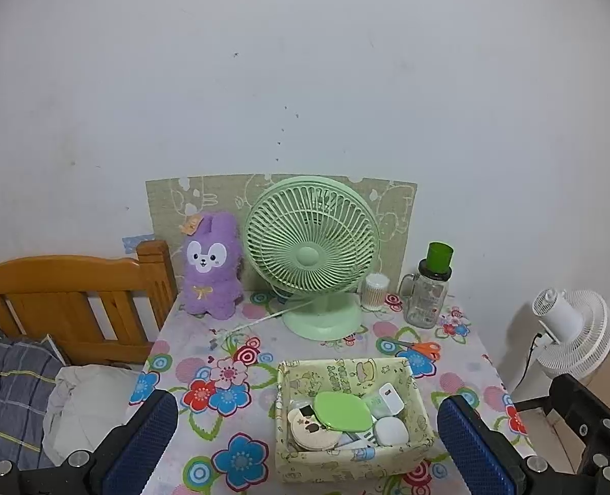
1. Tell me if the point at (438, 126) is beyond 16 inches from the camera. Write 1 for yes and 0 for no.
1
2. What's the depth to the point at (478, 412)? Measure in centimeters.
~43.7 centimeters
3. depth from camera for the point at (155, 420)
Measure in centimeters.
~8.6 centimeters
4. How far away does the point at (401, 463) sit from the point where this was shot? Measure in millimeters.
~320 millimeters
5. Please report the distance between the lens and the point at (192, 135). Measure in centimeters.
~59.5 centimeters
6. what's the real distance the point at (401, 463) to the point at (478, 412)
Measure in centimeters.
~21.8 centimeters
